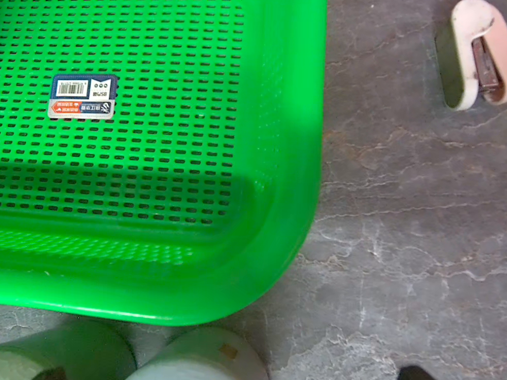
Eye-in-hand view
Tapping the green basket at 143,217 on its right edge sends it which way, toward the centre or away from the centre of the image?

away from the centre

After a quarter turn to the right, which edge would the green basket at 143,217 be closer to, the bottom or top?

top

